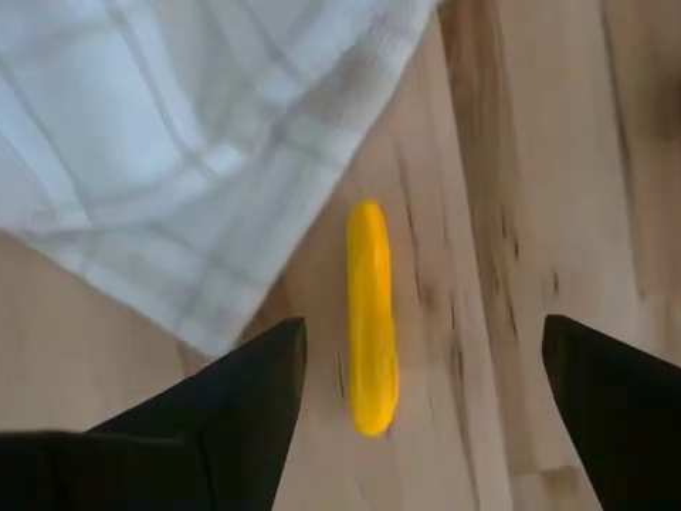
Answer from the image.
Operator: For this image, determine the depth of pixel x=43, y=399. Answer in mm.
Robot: About 156mm.
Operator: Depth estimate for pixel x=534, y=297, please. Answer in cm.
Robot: About 12.8cm.
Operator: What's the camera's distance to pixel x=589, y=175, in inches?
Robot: About 4.8in.
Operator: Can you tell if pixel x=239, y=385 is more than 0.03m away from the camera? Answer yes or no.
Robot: Yes.
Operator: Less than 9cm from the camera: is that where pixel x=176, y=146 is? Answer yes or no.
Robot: No.
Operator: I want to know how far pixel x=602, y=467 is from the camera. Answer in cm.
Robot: About 7.8cm.
